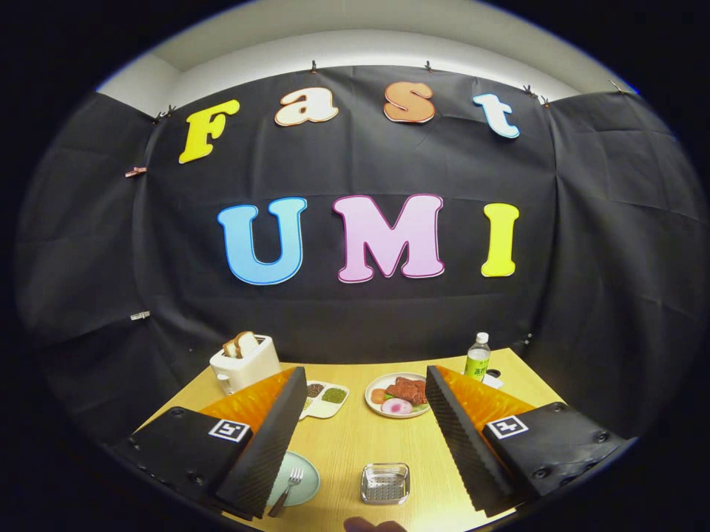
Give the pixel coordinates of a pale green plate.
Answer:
[300, 480]

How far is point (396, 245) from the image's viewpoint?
767mm

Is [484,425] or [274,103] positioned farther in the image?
[274,103]

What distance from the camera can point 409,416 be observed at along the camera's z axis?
0.462 m

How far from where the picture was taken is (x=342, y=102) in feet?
2.302

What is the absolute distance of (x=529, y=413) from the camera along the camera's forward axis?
57mm

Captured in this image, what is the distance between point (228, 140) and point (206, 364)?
3.622 feet

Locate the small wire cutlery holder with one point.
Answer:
[385,483]

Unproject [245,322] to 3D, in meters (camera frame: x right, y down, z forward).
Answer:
(-0.420, 0.242, 0.839)

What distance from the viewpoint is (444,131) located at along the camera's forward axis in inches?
27.55

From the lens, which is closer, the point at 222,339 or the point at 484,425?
the point at 484,425

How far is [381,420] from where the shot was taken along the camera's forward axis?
1.559 ft

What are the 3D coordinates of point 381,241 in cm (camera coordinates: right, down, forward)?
(8.5, -8.9, 76.8)

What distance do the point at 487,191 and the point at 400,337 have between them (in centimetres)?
67.3

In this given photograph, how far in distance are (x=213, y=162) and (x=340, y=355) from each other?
0.994m

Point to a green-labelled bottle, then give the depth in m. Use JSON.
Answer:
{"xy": [478, 357], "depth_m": 0.489}

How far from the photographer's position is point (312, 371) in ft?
2.505

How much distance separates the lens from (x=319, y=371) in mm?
766

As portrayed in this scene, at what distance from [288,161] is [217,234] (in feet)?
1.302

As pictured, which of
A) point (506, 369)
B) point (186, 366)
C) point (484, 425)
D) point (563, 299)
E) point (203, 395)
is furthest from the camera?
point (186, 366)

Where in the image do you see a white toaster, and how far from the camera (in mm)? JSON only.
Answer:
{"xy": [245, 362], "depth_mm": 549}
